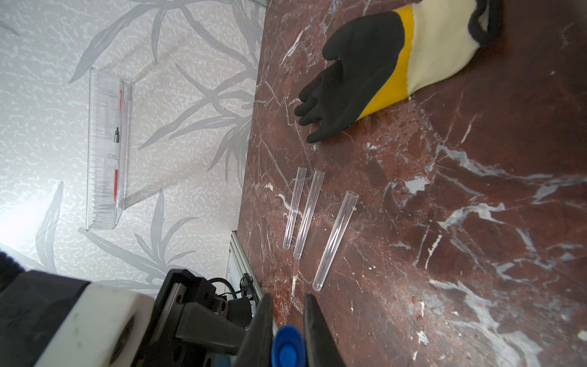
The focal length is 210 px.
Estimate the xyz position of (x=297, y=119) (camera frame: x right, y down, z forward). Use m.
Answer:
(0.020, -0.114, 0.390)

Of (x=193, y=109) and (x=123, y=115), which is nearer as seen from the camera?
(x=123, y=115)

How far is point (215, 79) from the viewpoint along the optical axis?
628 millimetres

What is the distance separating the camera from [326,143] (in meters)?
0.310

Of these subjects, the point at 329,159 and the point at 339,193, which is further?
the point at 329,159

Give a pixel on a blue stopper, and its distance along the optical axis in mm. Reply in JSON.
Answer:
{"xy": [288, 346], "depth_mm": 79}

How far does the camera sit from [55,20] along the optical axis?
46.5 cm

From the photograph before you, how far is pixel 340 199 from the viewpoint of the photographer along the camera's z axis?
10.94 inches

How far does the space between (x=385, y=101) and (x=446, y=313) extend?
18.2 centimetres

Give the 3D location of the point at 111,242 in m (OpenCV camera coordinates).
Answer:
(-0.533, 0.165, 0.629)

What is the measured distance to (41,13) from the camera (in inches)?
17.86

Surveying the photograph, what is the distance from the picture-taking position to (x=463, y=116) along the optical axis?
0.161m

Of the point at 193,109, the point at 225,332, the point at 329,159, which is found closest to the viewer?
the point at 225,332

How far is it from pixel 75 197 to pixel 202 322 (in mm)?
675

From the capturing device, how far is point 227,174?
0.719 m

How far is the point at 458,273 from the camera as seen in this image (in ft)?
0.522

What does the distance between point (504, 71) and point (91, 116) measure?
643 millimetres

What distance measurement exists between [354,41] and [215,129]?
0.527 meters
